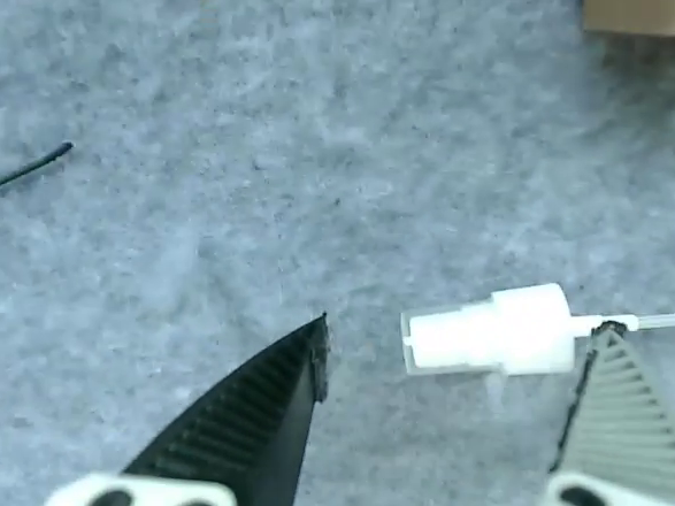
Looking at this photo, what's the depth of the cardboard box seen at <652, 5>? 79 millimetres
Looking at this photo, what's the depth of the spot at pixel <590, 265>? 135 millimetres
Looking at this photo, what's the depth of the spot at pixel <462, 384>? 154 millimetres
